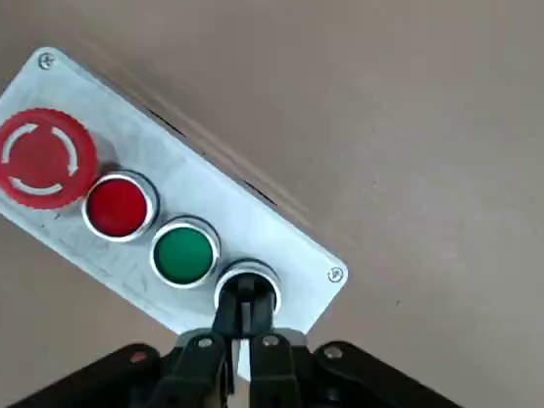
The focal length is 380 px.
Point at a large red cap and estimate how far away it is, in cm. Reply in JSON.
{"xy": [39, 158], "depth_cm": 14.0}
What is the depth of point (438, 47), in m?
0.23
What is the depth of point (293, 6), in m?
0.22
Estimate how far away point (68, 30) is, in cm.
21.7
